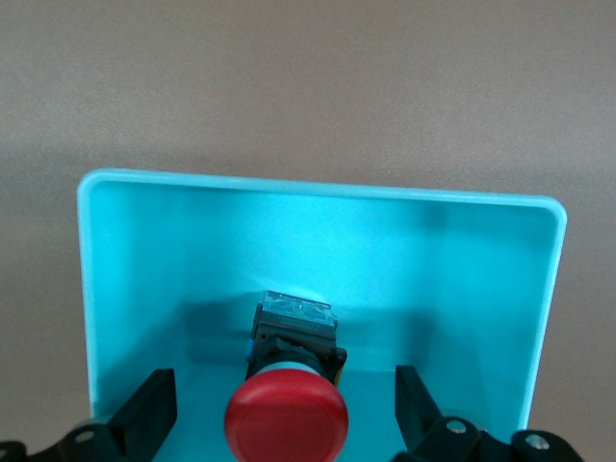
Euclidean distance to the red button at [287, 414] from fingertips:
5.1 centimetres
